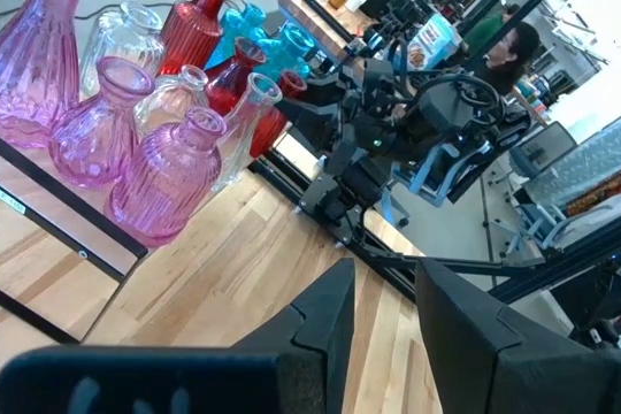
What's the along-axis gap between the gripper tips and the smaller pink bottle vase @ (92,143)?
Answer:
Along where the gripper points, the separation between its tips and the smaller pink bottle vase @ (92,143) is 18 cm.
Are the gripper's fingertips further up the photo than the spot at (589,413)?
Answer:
Yes.
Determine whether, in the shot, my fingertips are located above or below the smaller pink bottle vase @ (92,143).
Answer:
In the shot, the fingertips are below the smaller pink bottle vase @ (92,143).
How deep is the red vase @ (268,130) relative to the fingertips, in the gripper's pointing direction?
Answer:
The axial distance from the jaws to the red vase @ (268,130) is 35 cm.
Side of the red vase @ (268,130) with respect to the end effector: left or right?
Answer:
Compared with the jaws, the red vase @ (268,130) is off to the left.
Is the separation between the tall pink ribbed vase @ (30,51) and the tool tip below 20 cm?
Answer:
No
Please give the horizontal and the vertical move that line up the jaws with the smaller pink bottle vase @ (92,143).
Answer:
Depth aside, aligning with the smaller pink bottle vase @ (92,143) needs a move of 21 cm left and 1 cm up.
